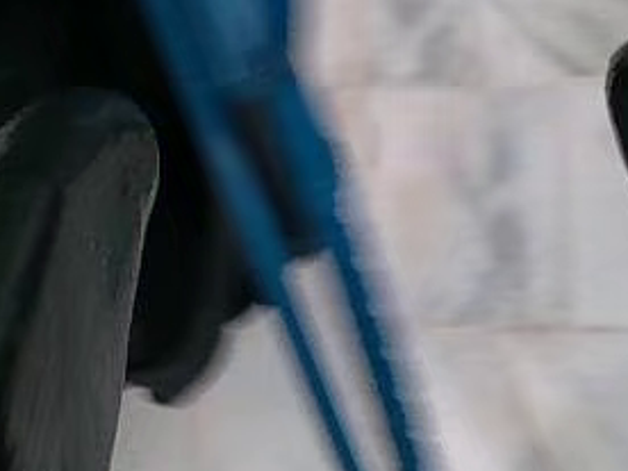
The distance from the camera to the surface at (474,237) is 36.4 in.
In the real scene, the surface at (481,80) and the surface at (533,290) are separated by 9.5 in, point to point.
The surface at (476,422) lies at roughly 33.6 in from the camera.
